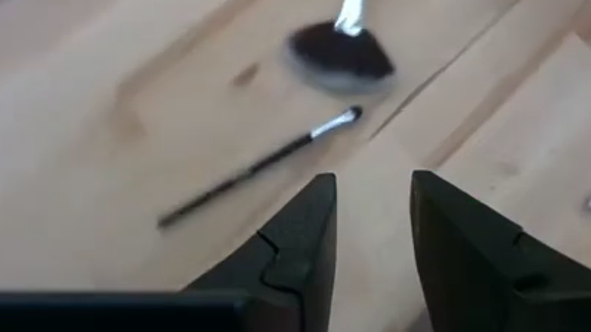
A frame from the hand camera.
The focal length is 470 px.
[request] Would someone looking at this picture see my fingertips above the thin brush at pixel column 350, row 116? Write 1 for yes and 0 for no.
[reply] 0
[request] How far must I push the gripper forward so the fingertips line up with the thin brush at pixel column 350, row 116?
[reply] ~18.8 cm
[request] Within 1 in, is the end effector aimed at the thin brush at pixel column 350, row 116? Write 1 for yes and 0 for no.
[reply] 0
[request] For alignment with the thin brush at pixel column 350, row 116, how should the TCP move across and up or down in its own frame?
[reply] right by 0.2 cm, down by 5.3 cm
